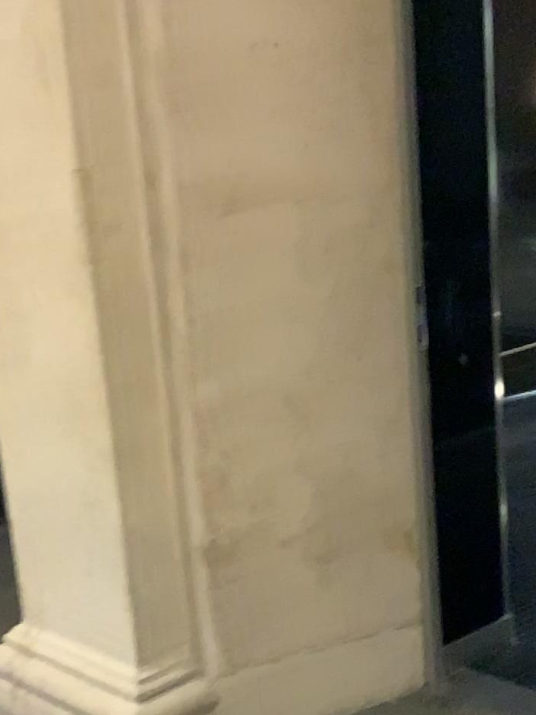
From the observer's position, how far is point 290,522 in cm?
308

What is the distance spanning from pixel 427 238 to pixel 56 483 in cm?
113

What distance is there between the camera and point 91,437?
298cm

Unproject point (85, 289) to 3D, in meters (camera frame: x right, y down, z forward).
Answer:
(-0.43, -0.16, 2.87)

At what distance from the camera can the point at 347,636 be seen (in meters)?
3.20

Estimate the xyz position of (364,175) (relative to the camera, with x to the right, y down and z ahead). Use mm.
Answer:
(237, -445, 3039)

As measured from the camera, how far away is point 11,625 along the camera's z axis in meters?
3.90

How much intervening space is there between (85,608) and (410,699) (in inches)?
35.8

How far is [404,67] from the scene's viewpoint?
10.0 feet

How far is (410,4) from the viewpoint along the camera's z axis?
10.0ft

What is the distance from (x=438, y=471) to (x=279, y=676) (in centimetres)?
69

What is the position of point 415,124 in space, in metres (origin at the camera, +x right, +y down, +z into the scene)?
(0.37, -0.58, 3.09)

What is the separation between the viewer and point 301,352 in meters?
3.03

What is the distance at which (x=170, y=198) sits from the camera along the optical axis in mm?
2862

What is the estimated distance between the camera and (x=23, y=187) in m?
2.98
